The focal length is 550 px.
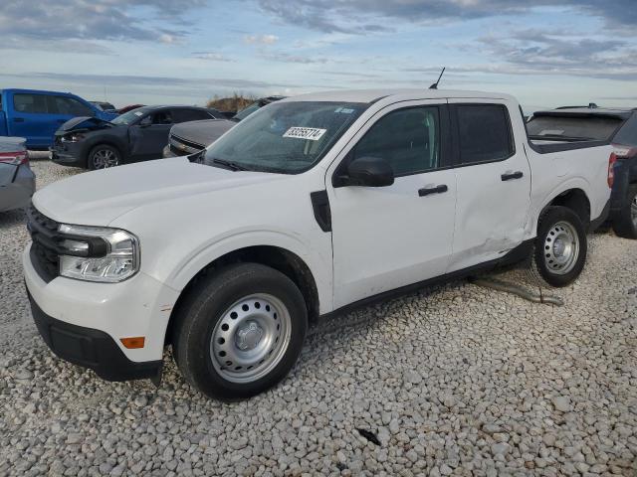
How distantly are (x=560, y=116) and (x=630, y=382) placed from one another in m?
4.89

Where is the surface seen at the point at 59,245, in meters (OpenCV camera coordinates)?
(-1.36, 0.04, 2.91)

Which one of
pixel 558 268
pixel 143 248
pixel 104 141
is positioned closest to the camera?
pixel 143 248

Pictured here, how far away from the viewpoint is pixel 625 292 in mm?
5266

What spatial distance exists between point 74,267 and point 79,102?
12.9 metres

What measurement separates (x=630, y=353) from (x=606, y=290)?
142 centimetres

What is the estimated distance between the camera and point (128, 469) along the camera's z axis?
108 inches

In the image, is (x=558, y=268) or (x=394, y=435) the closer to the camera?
(x=394, y=435)

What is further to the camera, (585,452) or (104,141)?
(104,141)

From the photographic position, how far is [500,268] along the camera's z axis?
5.32 metres

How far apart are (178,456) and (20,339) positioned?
6.15 feet

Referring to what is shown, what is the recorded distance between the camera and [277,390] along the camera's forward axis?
3.44 metres

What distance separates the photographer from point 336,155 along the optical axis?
347 centimetres

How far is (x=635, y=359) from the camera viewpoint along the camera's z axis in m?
3.94

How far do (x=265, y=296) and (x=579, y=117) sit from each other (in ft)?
19.9

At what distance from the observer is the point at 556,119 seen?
7570 millimetres

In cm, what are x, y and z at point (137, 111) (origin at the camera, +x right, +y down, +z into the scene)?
(-408, -287, 1253)

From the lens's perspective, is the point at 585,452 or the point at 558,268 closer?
the point at 585,452

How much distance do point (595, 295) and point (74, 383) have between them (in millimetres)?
4477

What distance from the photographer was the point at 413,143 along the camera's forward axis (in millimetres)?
3957

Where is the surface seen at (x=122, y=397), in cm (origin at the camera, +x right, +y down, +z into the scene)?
(-116, 95, 330)

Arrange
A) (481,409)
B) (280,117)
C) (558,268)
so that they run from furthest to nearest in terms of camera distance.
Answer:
1. (558,268)
2. (280,117)
3. (481,409)

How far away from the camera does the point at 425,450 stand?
2.92 meters
